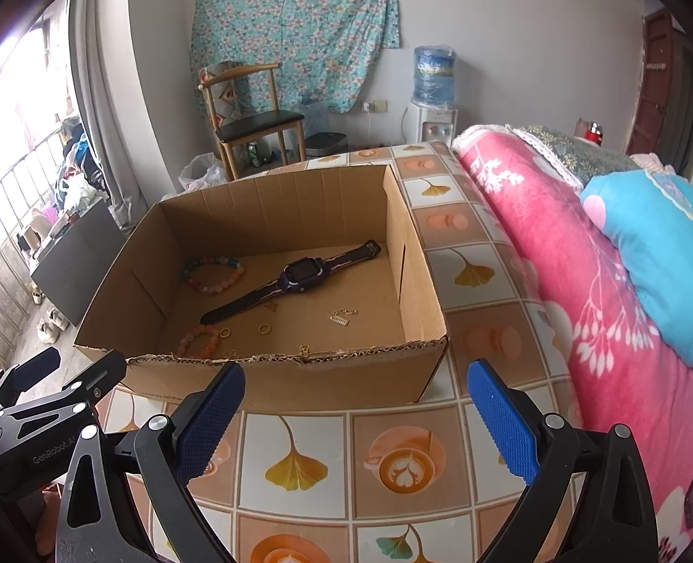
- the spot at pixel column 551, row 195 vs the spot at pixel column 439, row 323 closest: spot at pixel column 439, row 323
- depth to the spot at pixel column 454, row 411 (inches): 8.1
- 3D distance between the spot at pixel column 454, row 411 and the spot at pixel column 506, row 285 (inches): 6.3
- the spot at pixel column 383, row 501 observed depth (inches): 6.4
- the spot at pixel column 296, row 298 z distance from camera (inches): 11.9
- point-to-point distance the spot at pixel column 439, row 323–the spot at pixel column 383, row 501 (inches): 5.8
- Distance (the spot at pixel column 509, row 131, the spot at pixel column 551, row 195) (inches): 12.2
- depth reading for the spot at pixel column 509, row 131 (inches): 21.2
